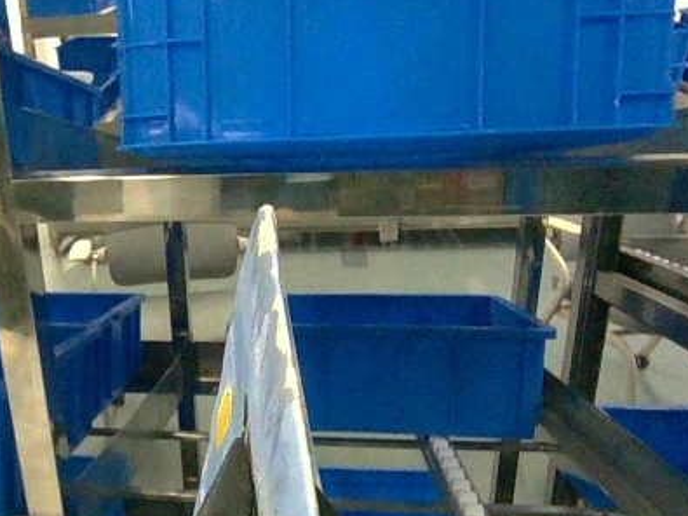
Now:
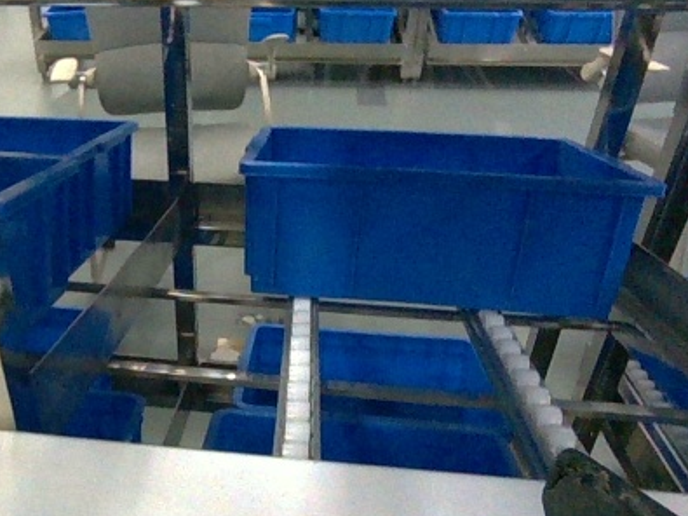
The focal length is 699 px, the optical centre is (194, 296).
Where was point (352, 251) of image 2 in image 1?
[322, 392]
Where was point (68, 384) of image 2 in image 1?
[97, 501]
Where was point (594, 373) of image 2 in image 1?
[554, 488]
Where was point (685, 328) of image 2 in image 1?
[596, 444]
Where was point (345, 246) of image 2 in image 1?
[316, 388]
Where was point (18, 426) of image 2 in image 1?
out of view
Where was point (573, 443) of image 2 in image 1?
out of view
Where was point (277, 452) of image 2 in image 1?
out of view
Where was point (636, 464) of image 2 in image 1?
out of view
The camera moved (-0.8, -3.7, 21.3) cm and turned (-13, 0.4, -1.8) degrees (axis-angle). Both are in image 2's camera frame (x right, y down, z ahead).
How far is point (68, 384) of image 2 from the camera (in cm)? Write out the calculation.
Match in image 1: (97, 501)
Lens distortion: small
With the camera's turn undone = (97, 501) rotated by (13, -0.4, 1.8) degrees = (92, 334)
Shift in y = 334 - 384 = -50 px
Pixels from centre = 334 - 296 = 38 px
Depth = (focal length × move down - pixels from centre × move ahead) / shift = (699 × (-3.7) - 38 × 21.3) / (-50) = (-2586.3 - 809.4) / (-50) = -3395.7 / (-50) = 67.9 cm
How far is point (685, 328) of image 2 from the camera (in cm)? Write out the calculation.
Match in image 1: (596, 444)
Lens distortion: small
With the camera's turn undone = (596, 444) rotated by (13, -0.4, 1.8) degrees = (578, 295)
Shift in x = 578 - 685 = -107 px
Pixels from centre = 578 - 194 = 384 px
Depth = (focal length × move right - pixels from centre × move ahead) / shift = (699 × (-0.8) - 384 × 21.3) / (-107) = (-559.2 - 8179.2) / (-107) = -8738.4 / (-107) = 81.7 cm
